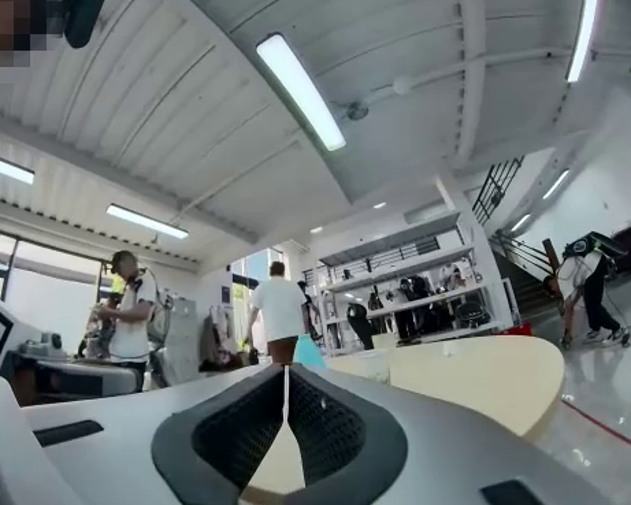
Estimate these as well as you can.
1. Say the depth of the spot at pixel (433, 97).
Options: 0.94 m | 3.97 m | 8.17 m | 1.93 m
1.93 m
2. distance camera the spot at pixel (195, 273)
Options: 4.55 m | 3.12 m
4.55 m
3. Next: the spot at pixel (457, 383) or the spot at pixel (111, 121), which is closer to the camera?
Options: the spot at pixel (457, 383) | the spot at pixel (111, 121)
the spot at pixel (457, 383)
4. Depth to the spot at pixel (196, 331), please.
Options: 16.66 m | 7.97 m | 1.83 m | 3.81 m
3.81 m
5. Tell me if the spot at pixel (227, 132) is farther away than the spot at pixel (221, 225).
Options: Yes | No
No
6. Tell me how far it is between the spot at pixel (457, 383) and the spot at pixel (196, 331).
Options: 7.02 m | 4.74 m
4.74 m
